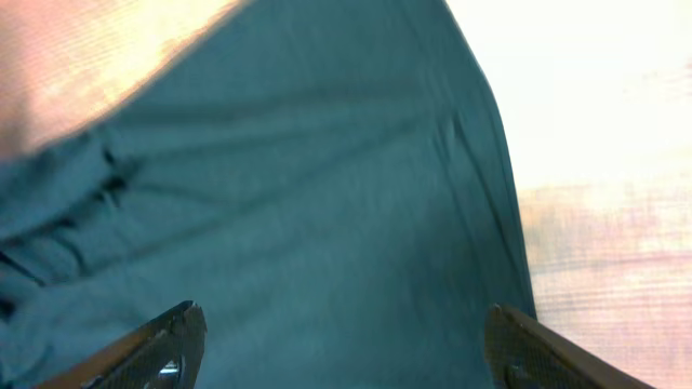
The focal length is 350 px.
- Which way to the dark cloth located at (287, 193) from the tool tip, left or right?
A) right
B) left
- B)
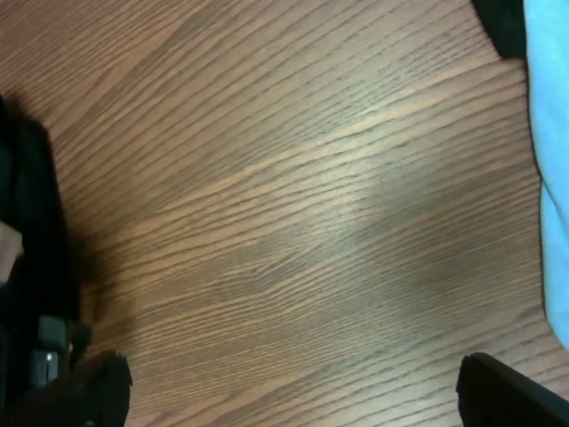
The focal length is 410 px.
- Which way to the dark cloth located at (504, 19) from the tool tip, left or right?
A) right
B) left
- A)
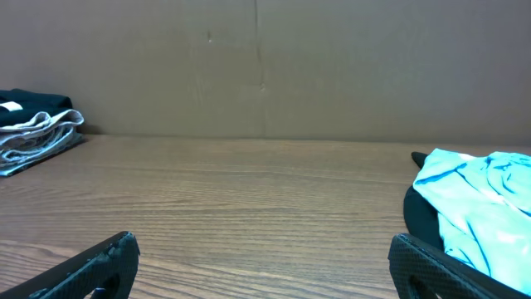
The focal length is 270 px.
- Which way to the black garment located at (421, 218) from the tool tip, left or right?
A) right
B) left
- A)
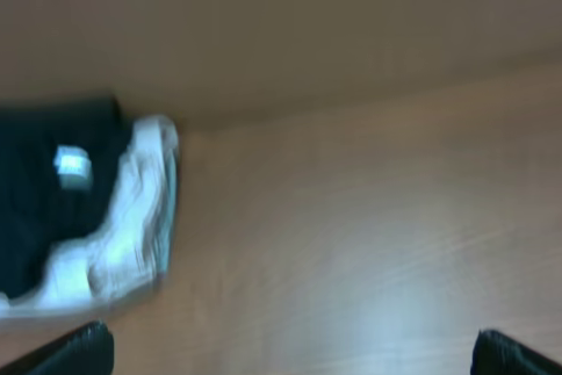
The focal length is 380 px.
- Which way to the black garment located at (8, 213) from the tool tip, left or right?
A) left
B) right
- A)
